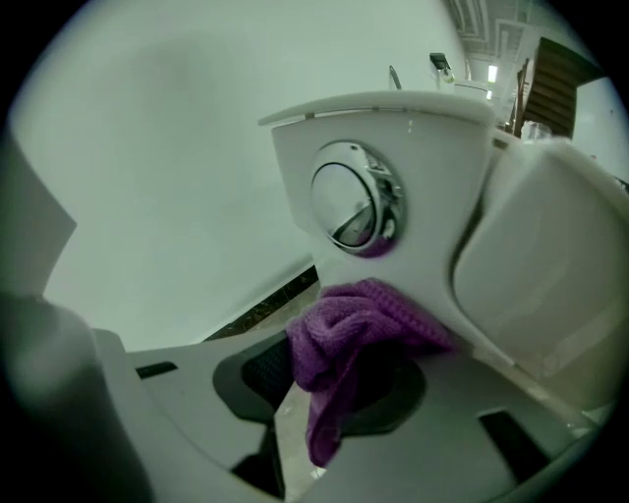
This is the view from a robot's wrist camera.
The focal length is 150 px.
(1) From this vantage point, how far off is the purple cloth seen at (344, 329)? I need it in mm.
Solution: Somewhere near 78 mm.
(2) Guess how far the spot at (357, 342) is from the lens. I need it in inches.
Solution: It's 3.1 in away.
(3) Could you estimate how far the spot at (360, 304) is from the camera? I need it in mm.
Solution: It's 87 mm away.
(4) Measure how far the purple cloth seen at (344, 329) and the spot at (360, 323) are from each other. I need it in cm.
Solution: My estimate is 1.0 cm.
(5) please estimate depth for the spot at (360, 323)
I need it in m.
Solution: Its depth is about 0.078 m.
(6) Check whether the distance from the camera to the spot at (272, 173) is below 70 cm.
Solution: Yes.
